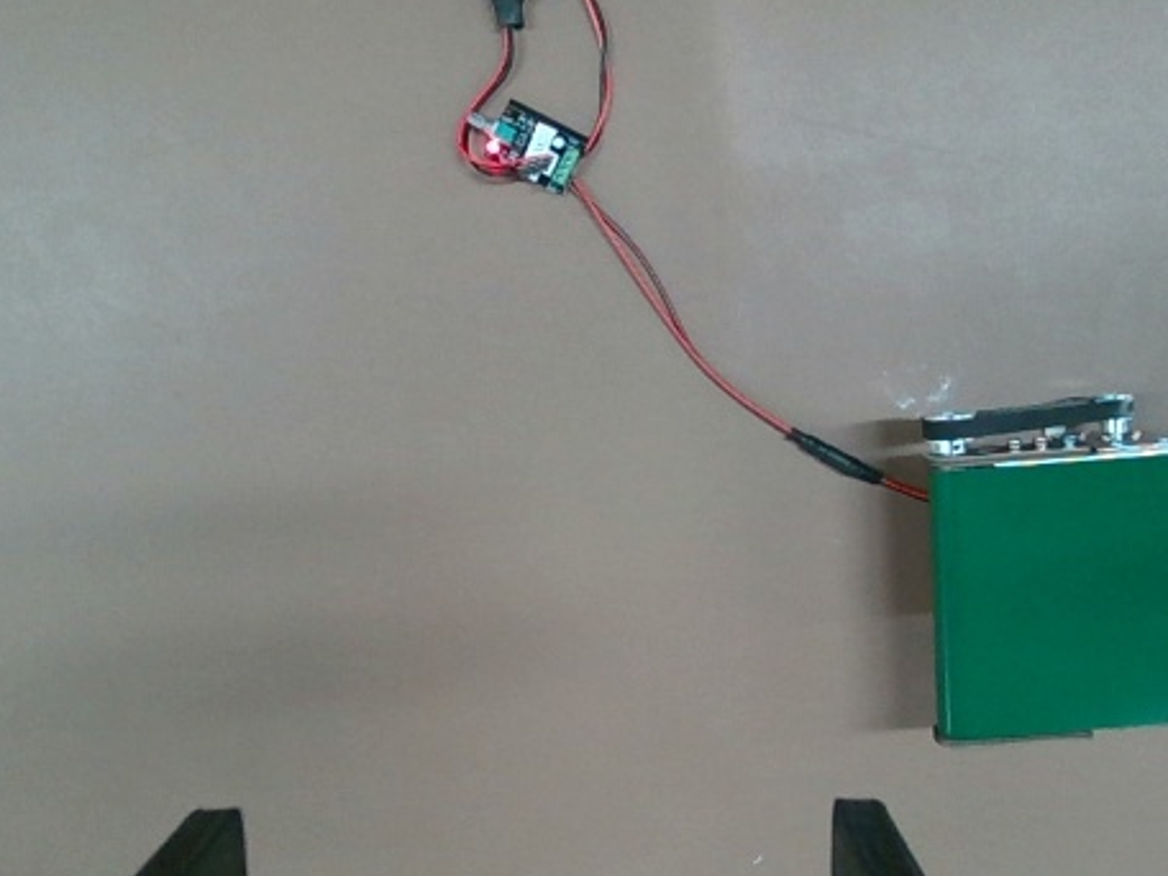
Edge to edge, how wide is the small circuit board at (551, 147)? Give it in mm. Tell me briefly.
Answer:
Close to 48 millimetres.
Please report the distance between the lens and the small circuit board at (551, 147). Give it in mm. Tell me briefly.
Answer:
Around 546 millimetres.
